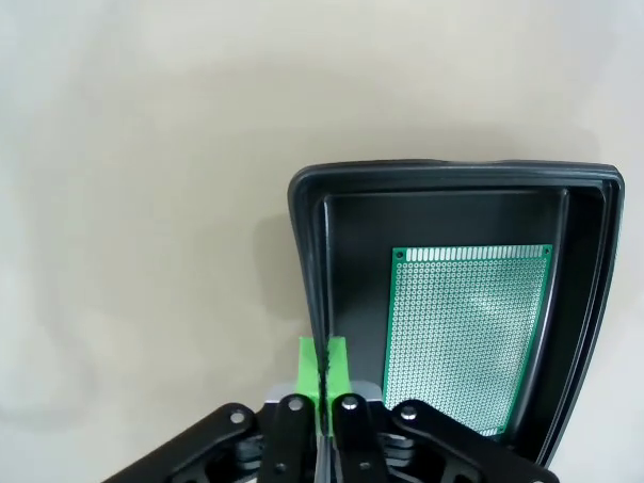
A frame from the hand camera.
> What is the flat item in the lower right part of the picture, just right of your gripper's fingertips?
It is a green perforated circuit board with rows of small holes.
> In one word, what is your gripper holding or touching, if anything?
Tray
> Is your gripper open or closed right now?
Closed on something thin
> camera to the board at <468, 338> distance pls
(Unit: cm)
17.3 centimeters
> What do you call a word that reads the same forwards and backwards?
A palindrome
